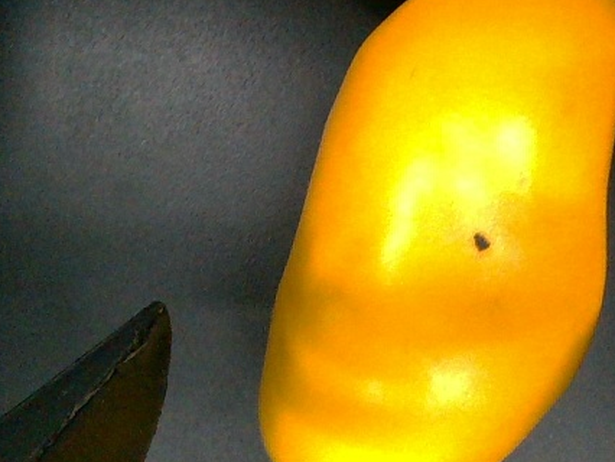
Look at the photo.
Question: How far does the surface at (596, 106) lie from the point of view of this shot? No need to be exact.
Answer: Approximately 0.09 metres.

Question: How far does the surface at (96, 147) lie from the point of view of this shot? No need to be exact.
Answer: Approximately 0.14 metres.

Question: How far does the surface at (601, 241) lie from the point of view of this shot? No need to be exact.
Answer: Approximately 0.10 metres.

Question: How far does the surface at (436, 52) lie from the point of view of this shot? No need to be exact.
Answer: Approximately 0.09 metres.

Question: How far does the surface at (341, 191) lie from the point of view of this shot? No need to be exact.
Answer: Approximately 0.10 metres.

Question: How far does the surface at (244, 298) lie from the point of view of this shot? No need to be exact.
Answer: Approximately 0.14 metres.

